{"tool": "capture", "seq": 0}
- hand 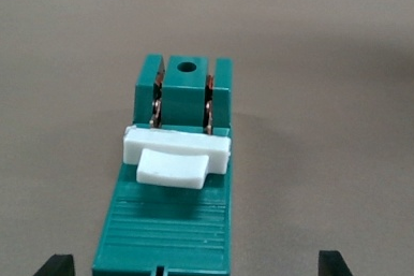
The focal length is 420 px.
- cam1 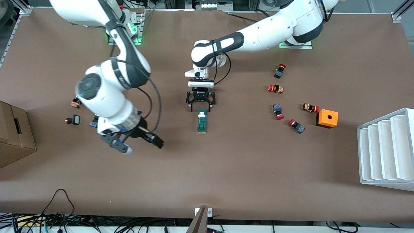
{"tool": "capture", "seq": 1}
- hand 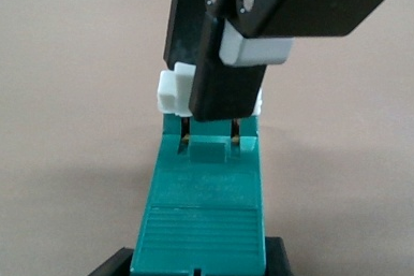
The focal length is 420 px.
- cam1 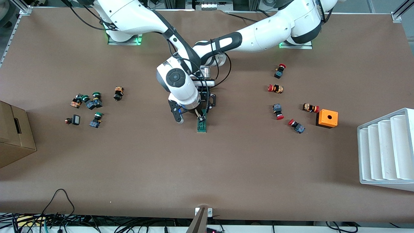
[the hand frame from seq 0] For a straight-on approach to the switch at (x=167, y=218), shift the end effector 0 inches left and 1 inch up.
